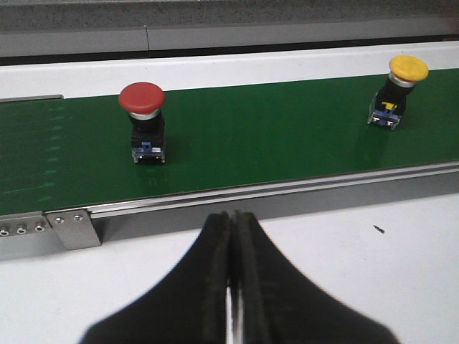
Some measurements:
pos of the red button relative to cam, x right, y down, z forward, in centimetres (-7.5, -4.8, 29.5)
